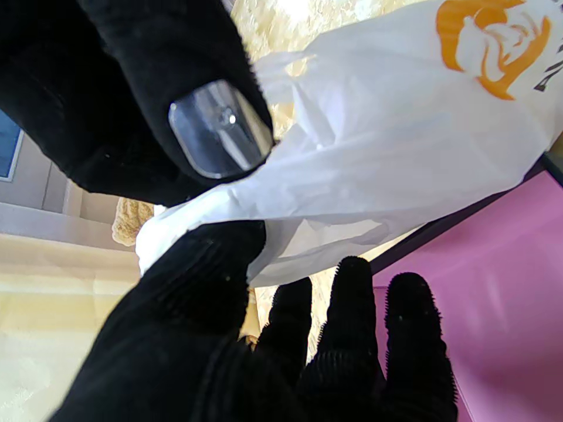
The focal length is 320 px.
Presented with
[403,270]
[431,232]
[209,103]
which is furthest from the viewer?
[403,270]

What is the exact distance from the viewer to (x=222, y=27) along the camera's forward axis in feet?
0.209

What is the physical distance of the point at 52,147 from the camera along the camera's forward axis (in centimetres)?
8.5

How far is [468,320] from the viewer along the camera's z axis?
0.722 ft

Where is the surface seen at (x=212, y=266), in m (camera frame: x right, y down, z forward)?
(-0.015, 0.012, 0.069)

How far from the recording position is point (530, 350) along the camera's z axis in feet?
0.630

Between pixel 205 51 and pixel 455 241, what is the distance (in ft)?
0.599

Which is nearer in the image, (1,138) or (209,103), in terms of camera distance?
(209,103)

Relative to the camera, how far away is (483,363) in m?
0.210

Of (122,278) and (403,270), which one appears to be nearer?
(403,270)

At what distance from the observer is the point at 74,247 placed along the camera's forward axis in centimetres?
32.9

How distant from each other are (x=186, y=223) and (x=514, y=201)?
0.526 ft

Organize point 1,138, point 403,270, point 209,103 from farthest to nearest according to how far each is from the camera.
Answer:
point 1,138 > point 403,270 > point 209,103

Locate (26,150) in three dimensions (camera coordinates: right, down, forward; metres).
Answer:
(-0.305, -0.072, 0.348)

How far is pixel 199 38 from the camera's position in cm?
6.0

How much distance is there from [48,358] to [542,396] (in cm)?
38.5

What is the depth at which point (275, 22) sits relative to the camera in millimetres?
529

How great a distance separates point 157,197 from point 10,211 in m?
0.317

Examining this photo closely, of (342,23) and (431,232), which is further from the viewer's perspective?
(342,23)

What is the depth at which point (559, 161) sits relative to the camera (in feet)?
0.454

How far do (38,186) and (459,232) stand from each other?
0.408 meters

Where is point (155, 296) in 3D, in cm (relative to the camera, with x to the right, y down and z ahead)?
(-2.5, 1.7, 5.9)

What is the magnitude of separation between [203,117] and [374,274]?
0.550 ft
